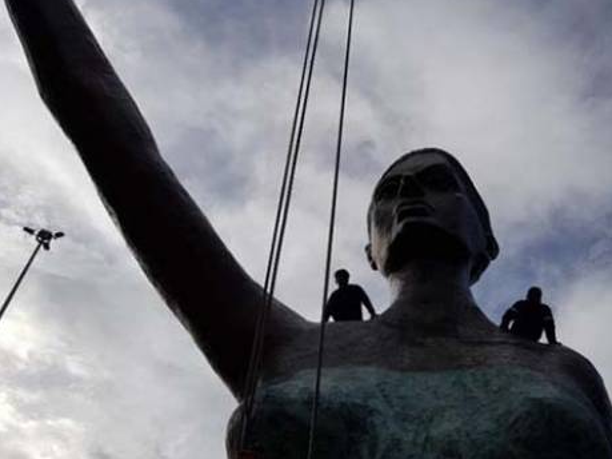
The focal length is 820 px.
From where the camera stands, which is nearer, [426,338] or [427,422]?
[427,422]

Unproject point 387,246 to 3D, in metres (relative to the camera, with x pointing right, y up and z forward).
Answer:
(0.59, -0.12, 5.92)

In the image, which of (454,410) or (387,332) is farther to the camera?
(387,332)

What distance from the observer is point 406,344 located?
17.1 ft

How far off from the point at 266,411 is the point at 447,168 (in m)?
2.69

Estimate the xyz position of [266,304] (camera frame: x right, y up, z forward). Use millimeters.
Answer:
(-206, -389, 4244)

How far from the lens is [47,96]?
19.5 feet

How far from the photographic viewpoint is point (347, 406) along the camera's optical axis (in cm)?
441

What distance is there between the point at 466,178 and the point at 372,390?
8.05ft

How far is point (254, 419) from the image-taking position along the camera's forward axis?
431 cm

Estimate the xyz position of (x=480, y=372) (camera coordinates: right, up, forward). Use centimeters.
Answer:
(103, -84, 478)

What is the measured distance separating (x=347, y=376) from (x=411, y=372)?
0.40 metres

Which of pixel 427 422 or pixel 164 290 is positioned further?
pixel 164 290

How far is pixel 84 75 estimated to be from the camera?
5.95 m

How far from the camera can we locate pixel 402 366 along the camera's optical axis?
4.94 meters

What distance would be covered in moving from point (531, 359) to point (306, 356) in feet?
4.59

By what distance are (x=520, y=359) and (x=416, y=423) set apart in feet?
3.28

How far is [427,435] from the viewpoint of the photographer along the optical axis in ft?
13.9

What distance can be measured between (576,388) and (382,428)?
1358 mm

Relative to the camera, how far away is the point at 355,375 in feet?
15.6

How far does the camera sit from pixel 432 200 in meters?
5.91
